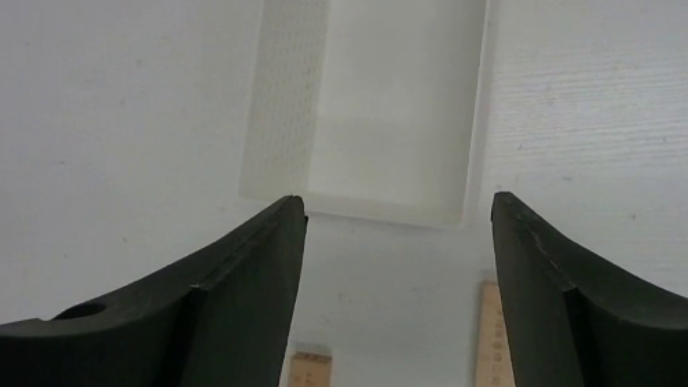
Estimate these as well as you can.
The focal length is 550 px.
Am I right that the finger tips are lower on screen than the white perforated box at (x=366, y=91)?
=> Yes.
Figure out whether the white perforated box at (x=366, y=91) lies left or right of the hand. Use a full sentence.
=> Horizontally, the white perforated box at (x=366, y=91) is offset from the gripper to the left.
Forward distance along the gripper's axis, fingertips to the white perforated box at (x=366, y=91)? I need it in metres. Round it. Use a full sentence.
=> Counting only the direction the gripper points, the white perforated box at (x=366, y=91) is ahead of the jaw tips by 0.18m.
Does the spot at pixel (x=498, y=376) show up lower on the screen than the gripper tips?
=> Yes.
